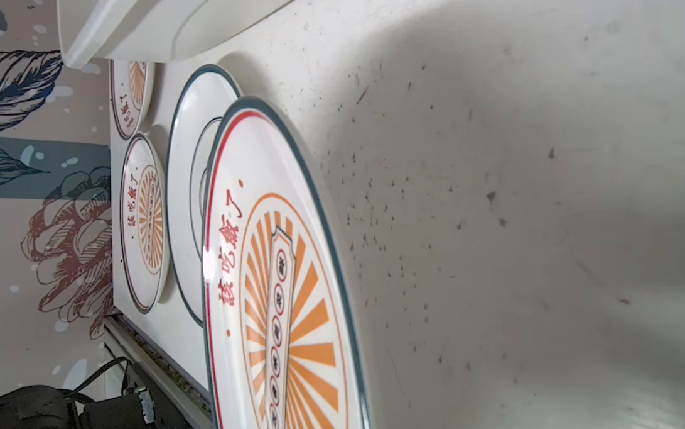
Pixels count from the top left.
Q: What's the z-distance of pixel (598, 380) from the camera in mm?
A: I'd estimate 118 mm.
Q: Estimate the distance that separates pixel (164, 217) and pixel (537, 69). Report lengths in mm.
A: I'd say 363 mm.
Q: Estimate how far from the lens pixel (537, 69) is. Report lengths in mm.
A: The camera is 132 mm from pixel (537, 69).
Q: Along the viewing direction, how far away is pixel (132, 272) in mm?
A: Around 534 mm.
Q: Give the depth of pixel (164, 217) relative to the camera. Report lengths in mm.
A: 412 mm.
